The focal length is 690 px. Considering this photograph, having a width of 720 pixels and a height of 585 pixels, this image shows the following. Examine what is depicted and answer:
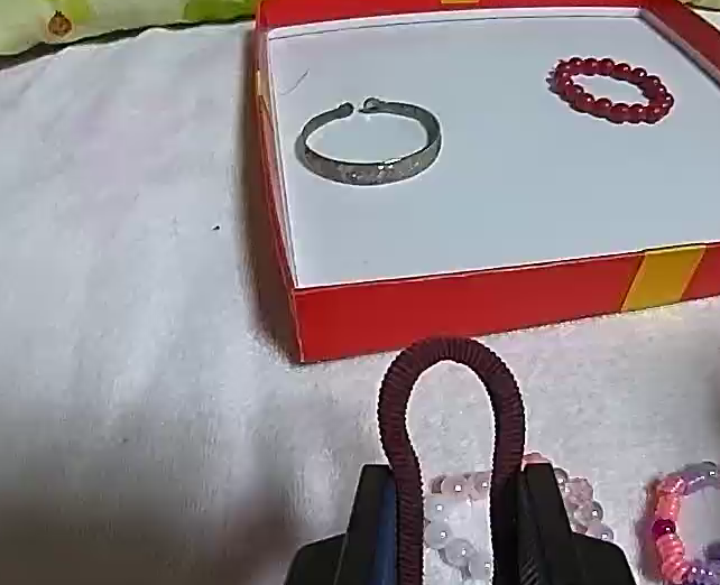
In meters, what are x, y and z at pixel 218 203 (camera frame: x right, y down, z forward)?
(-0.061, -0.038, 0.287)

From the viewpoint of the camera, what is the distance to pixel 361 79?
348 millimetres

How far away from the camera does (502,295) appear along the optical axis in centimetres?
21.3

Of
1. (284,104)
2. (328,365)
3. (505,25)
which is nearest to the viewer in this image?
(328,365)

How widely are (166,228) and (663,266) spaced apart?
7.55 inches

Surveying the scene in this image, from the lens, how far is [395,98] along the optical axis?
1.091ft

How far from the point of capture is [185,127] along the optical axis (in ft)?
1.092

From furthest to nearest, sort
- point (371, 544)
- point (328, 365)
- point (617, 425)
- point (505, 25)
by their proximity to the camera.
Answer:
point (505, 25) > point (328, 365) > point (617, 425) > point (371, 544)

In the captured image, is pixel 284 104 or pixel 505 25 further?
pixel 505 25

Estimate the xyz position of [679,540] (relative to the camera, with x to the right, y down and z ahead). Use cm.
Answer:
(8.5, 6.8, 16.4)

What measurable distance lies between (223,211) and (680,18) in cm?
31.2

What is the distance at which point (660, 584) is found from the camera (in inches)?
6.34

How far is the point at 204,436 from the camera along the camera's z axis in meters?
0.205

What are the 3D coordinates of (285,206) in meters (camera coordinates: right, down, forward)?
(-0.030, -0.034, 0.272)

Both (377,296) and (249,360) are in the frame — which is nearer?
(377,296)

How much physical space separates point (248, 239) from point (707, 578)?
203mm

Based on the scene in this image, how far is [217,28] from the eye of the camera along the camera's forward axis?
1.410ft

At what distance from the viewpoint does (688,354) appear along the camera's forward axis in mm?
216

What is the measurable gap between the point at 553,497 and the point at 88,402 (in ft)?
0.536

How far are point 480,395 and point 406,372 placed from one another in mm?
93

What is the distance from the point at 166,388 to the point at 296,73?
0.203 m

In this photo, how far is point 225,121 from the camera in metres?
0.336

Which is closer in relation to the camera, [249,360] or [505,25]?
[249,360]
